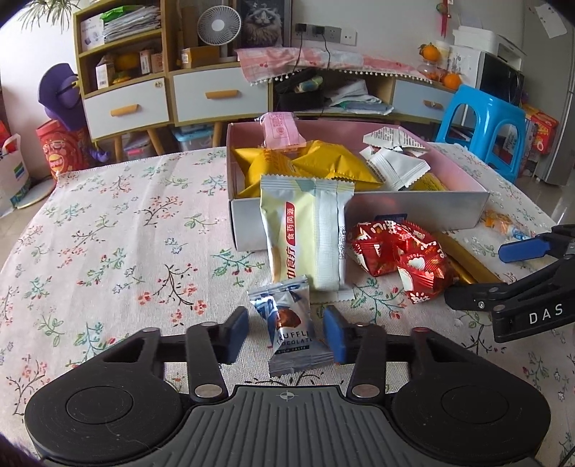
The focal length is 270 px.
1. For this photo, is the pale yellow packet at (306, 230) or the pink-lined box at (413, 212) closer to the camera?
pale yellow packet
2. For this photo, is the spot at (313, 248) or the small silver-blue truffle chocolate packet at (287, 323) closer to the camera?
small silver-blue truffle chocolate packet at (287, 323)
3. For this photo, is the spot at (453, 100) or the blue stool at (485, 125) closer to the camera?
blue stool at (485, 125)
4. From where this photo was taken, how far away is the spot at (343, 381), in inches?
5.2
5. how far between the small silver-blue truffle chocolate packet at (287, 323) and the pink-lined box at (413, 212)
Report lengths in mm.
142
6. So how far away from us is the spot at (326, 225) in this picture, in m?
0.170
